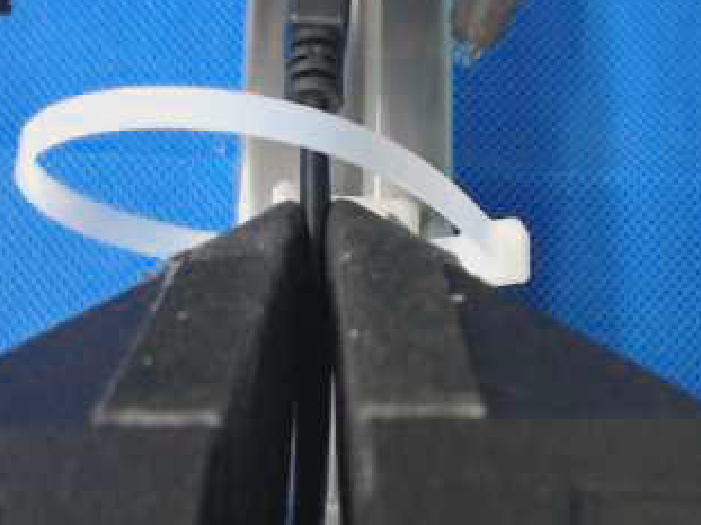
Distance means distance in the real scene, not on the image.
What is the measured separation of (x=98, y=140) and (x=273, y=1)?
4.1cm

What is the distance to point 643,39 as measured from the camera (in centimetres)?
24.9

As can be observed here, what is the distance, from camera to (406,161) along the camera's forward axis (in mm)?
176

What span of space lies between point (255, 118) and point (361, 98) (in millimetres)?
53

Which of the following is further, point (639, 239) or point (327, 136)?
point (639, 239)

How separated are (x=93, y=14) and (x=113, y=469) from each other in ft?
0.608

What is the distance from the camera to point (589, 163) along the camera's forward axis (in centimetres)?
24.1

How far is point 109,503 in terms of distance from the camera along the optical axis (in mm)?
72

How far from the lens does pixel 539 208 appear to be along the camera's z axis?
238 mm

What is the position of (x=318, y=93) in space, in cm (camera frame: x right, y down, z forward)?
(-0.4, -2.0, 17.3)

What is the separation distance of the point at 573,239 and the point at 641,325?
1.7 cm

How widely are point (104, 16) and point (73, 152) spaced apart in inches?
1.02

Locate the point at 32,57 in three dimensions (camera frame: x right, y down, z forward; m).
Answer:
(-0.054, -0.035, 0.246)

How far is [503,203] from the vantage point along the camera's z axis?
0.238m

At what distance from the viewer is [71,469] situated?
0.075 meters

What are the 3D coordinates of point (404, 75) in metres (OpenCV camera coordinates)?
(0.008, -0.028, 0.221)

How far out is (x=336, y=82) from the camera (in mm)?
174

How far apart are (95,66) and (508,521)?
18.6 cm

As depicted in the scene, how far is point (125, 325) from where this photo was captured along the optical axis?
10.3 centimetres
